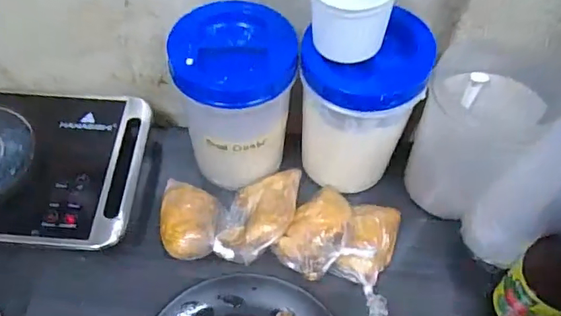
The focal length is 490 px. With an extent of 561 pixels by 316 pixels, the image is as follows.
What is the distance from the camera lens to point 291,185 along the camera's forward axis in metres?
0.738

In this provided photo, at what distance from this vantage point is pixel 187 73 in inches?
24.49

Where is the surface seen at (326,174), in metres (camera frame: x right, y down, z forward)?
(0.070, 0.027, 0.752)

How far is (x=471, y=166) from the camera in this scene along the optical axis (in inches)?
26.07

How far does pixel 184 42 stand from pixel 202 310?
350 millimetres

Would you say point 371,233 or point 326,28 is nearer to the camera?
point 326,28

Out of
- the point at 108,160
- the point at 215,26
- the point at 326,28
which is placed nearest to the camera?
the point at 326,28

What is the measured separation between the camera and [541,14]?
65.6cm

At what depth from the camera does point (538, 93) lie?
0.679 m

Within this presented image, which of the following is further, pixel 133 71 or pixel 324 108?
pixel 133 71

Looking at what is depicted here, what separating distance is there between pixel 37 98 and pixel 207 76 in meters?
0.357

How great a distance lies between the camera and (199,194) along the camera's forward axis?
0.722 meters

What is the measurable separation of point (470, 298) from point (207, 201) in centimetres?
45.3

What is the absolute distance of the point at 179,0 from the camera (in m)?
0.704

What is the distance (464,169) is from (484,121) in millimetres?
71

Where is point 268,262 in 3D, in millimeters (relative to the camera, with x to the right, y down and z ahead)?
(-18, 156, 705)

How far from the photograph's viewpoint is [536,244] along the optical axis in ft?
1.895

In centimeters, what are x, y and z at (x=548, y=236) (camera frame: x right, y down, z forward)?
(30.8, 9.2, 56.7)

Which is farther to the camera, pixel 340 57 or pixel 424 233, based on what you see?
pixel 424 233

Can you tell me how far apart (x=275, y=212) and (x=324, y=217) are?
0.071 metres

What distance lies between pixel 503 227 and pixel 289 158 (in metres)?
0.343

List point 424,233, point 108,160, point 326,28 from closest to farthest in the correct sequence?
point 326,28, point 108,160, point 424,233

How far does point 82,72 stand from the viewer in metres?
0.806
